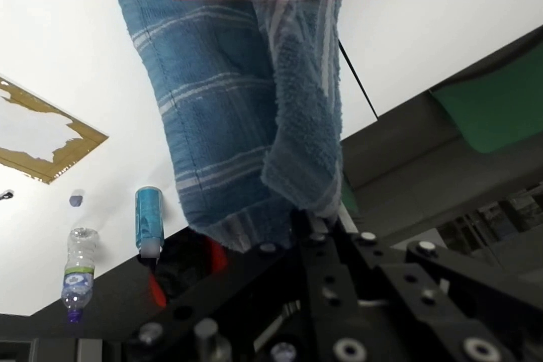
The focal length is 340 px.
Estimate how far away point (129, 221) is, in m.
0.988
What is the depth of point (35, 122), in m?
0.650
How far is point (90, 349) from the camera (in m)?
4.181
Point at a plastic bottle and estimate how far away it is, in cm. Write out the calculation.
Location: (82, 237)
Opposite edges: (73, 322), (84, 228)
Size in the image = √((84 - 73)² + (322 - 228)²) = 95 px
Physical size ≈ 24.9 cm
Distance from the camera = focal length × physical size / size in the image = 340 × 24.9 / 95 = 89.1 cm
